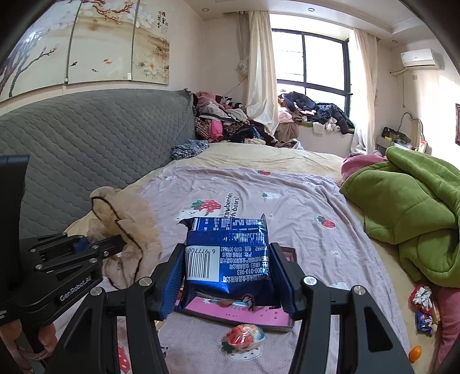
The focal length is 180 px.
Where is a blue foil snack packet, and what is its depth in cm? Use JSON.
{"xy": [227, 255], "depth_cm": 9.6}
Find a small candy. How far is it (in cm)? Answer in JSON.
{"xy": [243, 337], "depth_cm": 22.9}
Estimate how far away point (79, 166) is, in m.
0.578
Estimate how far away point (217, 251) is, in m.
0.097
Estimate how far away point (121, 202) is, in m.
0.143
